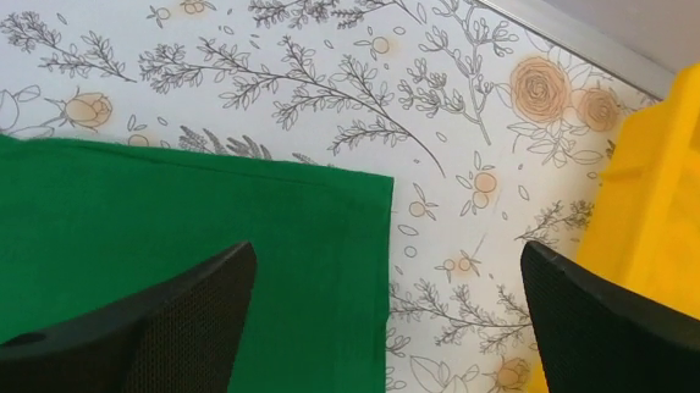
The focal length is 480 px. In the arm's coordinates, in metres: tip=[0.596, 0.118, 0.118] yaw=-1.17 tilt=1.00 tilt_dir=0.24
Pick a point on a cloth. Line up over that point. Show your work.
Cloth: at (104, 221)
Spot straight below the gripper: (342, 248)
Gap right in the picture: about -0.110 m
Gap up in the picture: about 0.013 m
Picture right, in the arm's axes = (cos(yaw), sin(yaw)) = (cos(-1.17), sin(-1.17)) = (0.390, -0.921)
Picture up, in the arm's axes = (-sin(yaw), cos(yaw)) = (0.921, 0.390)
Move = gap right * picture right + gap up * picture up = -0.110 * (0.390, -0.921) + 0.013 * (0.921, 0.390) = (-0.031, 0.106) m
Target = tip + move = (0.596, 0.118) + (-0.031, 0.106) = (0.565, 0.224) m
Length of the move = sqrt((-0.031)^2 + 0.106^2) = 0.110 m
Lined up to begin with (within 0.02 m)? 0.110 >= 0.02, so no
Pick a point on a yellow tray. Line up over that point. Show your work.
Yellow tray: at (685, 231)
Spot straight below the gripper: (342, 248)
Gap right in the picture: about 0.214 m
Gap up in the picture: about 0.010 m
Picture right, in the arm's axes = (cos(yaw), sin(yaw)) = (cos(-1.17), sin(-1.17)) = (0.390, -0.921)
Picture up, in the arm's axes = (-sin(yaw), cos(yaw)) = (0.921, 0.390)
Move = gap right * picture right + gap up * picture up = 0.214 * (0.390, -0.921) + 0.010 * (0.921, 0.390) = (0.093, -0.193) m
Target = tip + move = (0.596, 0.118) + (0.093, -0.193) = (0.689, -0.075) m
Length of the move = sqrt(0.093^2 + (-0.193)^2) = 0.214 m
Lined up to begin with (within 0.02 m)? 0.214 >= 0.02, so no
